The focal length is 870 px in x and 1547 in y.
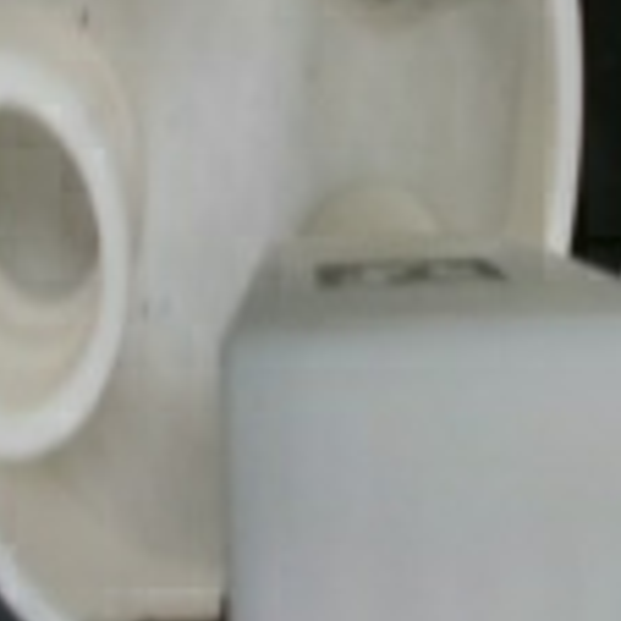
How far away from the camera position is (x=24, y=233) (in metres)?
0.143

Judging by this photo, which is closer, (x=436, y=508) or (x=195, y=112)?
(x=436, y=508)

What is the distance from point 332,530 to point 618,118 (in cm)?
11.2

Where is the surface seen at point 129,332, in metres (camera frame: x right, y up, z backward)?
(-0.031, -0.002, -0.151)

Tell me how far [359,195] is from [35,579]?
0.203 feet

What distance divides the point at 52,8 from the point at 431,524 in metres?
0.095

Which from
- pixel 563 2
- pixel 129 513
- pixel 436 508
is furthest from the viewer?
pixel 129 513

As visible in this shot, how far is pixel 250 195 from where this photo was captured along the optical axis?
0.489 ft

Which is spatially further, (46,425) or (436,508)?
(46,425)

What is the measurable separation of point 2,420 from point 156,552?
2.9cm

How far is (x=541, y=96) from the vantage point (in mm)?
138

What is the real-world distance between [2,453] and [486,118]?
0.274 ft

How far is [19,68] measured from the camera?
12.3cm

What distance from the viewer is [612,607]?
0.071 m

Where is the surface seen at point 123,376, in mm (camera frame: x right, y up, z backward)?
(-32, -6, -152)

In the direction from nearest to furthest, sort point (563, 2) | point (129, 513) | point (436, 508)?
1. point (436, 508)
2. point (563, 2)
3. point (129, 513)

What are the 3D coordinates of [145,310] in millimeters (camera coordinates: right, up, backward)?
(-28, 0, -150)

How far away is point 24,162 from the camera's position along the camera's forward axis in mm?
141

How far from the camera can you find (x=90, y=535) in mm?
146

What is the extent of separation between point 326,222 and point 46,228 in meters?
0.046

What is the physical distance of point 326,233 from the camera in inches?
5.96

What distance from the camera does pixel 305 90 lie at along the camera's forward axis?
14.7 centimetres
